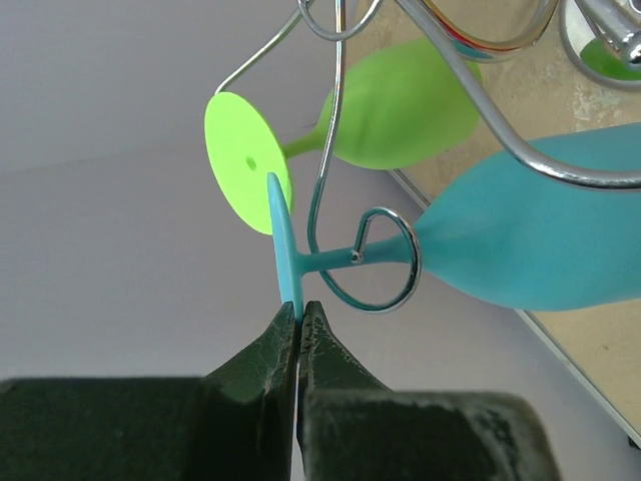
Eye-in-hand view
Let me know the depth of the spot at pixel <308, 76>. 613 millimetres
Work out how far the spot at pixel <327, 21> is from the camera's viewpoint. 556 millimetres
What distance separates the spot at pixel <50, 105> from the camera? 439 millimetres
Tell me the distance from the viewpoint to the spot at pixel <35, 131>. 450 millimetres
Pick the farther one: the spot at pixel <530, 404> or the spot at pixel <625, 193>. The spot at pixel <530, 404>
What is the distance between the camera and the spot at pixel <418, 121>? 236 millimetres
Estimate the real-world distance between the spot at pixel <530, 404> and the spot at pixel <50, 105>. 658 millimetres
